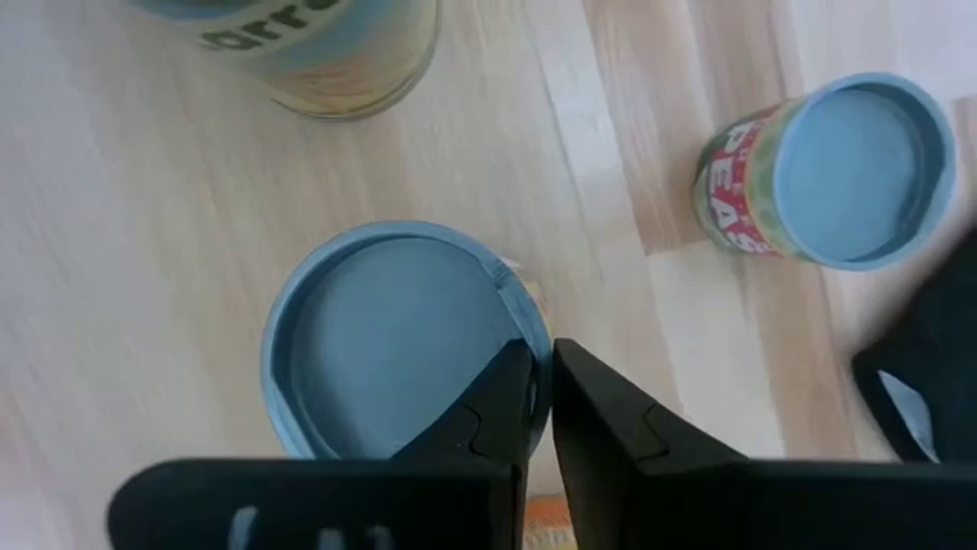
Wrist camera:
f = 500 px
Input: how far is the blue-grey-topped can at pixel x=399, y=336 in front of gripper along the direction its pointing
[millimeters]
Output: 12
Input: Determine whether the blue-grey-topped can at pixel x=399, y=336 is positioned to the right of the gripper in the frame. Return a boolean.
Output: False
